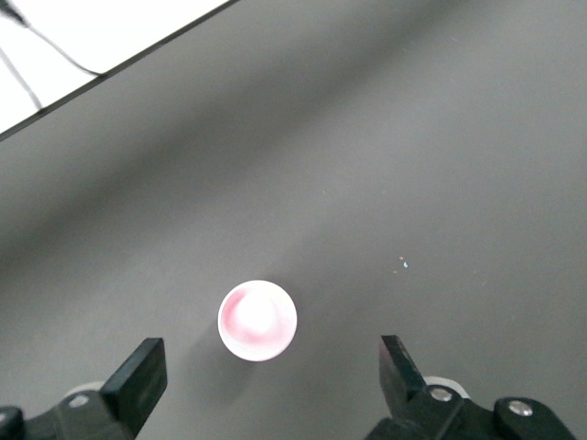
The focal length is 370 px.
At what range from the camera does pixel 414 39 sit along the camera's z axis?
1.941 ft

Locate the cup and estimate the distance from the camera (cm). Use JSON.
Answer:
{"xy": [258, 320], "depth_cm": 36.0}

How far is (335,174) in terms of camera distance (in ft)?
1.647

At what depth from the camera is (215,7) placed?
522 millimetres

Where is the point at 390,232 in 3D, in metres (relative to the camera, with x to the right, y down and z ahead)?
(0.133, 0.018, 0.503)

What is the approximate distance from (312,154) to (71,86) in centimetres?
30.9

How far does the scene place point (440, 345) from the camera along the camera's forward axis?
0.482 meters

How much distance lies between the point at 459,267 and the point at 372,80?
305mm

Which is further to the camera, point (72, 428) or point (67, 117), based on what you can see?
point (67, 117)

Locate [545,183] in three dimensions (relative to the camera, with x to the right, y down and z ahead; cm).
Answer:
(41.1, -6.0, 59.1)

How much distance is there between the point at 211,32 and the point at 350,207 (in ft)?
1.006

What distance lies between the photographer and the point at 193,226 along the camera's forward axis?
0.442 metres

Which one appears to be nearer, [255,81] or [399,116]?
[255,81]

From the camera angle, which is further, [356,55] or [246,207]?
[356,55]

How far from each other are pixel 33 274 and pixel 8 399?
122mm

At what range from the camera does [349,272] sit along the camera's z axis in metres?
0.476

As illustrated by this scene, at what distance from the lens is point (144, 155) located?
44.7 centimetres

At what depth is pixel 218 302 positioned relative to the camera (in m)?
0.429
